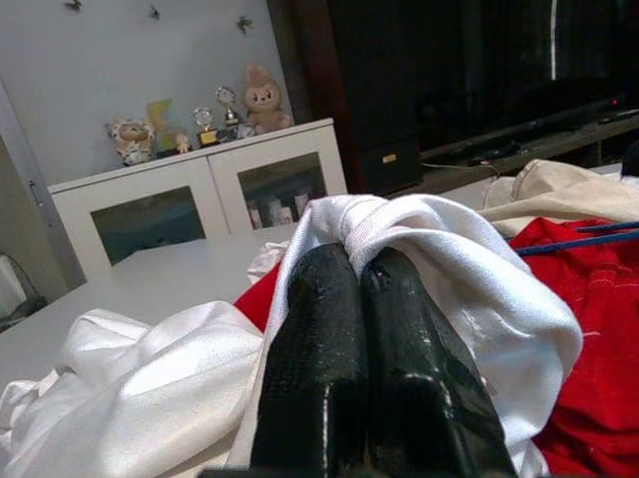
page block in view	0
